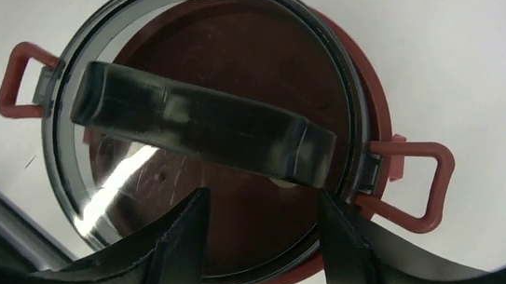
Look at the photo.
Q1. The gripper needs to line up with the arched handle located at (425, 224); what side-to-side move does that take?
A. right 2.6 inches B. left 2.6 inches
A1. A

